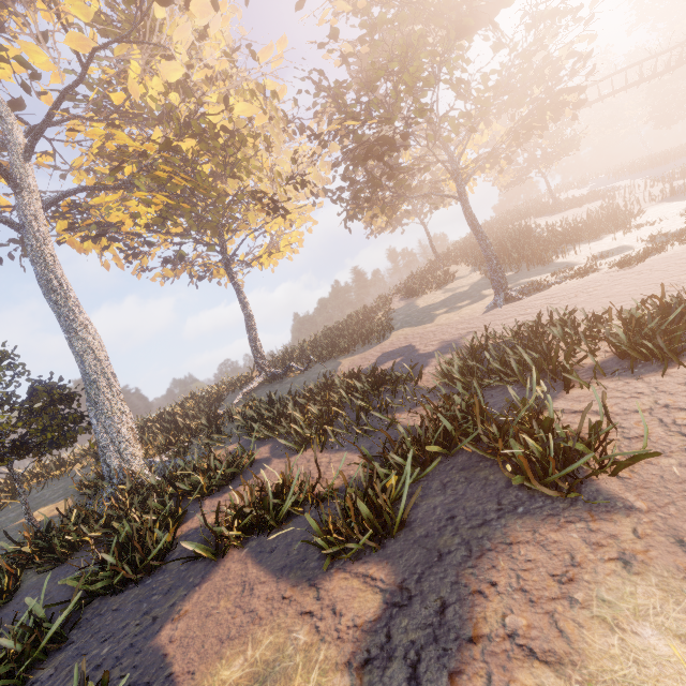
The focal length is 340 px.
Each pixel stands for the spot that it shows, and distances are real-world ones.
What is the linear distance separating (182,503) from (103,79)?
806 inches

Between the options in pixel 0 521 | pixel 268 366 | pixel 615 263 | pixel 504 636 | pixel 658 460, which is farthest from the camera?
pixel 268 366

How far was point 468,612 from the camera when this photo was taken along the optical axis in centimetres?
385

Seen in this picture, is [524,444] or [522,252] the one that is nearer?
[524,444]

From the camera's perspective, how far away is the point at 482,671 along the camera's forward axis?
10.8 ft

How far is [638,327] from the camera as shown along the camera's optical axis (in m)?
8.59

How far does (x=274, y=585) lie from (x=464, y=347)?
10079 millimetres

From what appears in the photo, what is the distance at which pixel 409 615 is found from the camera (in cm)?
406

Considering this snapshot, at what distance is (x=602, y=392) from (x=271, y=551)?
6.45 meters

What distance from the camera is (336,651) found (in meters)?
3.99

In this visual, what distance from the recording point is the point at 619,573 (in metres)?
3.73

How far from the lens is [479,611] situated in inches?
150

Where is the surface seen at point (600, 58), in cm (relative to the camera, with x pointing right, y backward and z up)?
(4115, -5475, 4543)

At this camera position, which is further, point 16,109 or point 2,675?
point 16,109

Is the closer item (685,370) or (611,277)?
(685,370)

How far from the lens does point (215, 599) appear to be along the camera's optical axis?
18.4ft

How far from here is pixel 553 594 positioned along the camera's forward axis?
374 cm

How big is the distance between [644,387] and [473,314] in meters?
12.5

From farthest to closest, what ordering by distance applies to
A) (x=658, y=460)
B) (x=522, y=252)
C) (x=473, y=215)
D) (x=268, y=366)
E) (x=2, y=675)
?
(x=522, y=252) > (x=268, y=366) > (x=473, y=215) > (x=2, y=675) > (x=658, y=460)

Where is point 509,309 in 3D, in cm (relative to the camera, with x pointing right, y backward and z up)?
(831, -1711, 168)

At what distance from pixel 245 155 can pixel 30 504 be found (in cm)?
1972

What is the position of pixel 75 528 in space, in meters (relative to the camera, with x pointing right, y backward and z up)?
(-7.88, -10.10, -5.48)

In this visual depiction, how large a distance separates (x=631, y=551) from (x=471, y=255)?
3248cm
